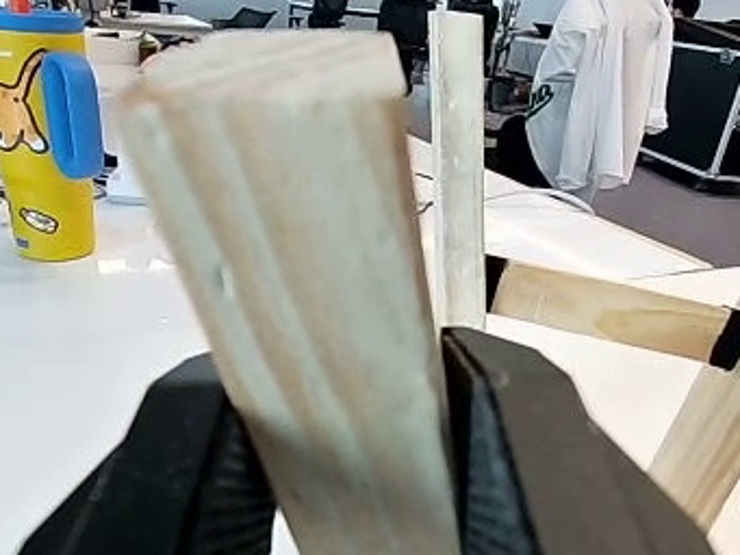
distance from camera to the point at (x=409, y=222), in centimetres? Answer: About 6.8 centimetres
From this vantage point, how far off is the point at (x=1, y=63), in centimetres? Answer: About 53.0 centimetres
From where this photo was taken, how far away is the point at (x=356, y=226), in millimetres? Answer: About 68 millimetres
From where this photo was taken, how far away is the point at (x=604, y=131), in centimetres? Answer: About 200.4 centimetres
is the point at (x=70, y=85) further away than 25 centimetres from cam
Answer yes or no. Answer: Yes
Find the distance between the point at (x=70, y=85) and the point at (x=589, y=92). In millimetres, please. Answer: About 1742 millimetres
